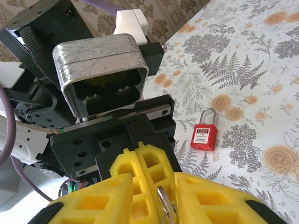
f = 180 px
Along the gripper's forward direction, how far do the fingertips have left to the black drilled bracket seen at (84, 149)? 4 cm
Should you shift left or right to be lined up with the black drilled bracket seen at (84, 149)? left
